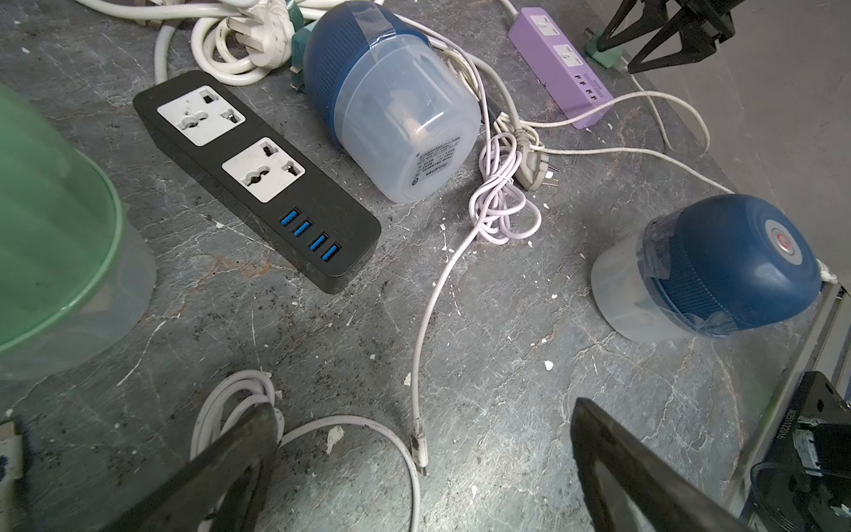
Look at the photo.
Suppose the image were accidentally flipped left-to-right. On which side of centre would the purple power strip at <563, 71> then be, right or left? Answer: left
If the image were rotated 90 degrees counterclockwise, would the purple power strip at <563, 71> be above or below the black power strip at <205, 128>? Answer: above
